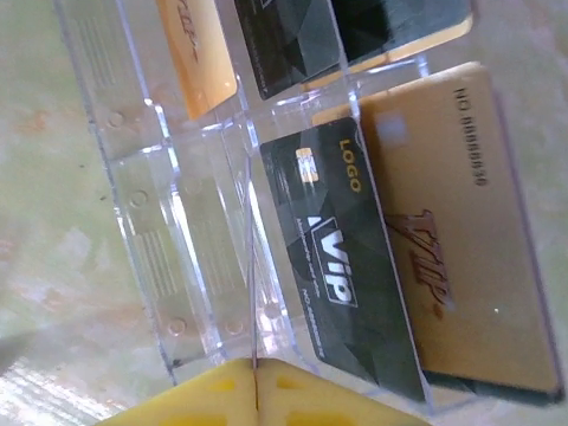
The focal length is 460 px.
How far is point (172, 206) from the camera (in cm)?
21.2
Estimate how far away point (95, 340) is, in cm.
21.0
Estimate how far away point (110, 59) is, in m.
0.205
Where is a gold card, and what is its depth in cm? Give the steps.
Position in the image: (434, 131)
Edge pixels: (421, 80), (496, 383)
Span in the image = √((496 - 421)² + (383 - 80)²) = 312 px
Physical span ≈ 8.6 cm
Depth = focal length · physical span / span in the image = 460 · 8.6 / 312 = 12.7 cm
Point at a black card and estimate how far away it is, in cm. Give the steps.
Position in the image: (316, 167)
Edge pixels: (307, 129), (373, 381)
Span in the image = √((373 - 307)² + (381 - 129)²) = 260 px
Physical span ≈ 8.4 cm
Depth = focal length · physical span / span in the image = 460 · 8.4 / 260 = 14.9 cm
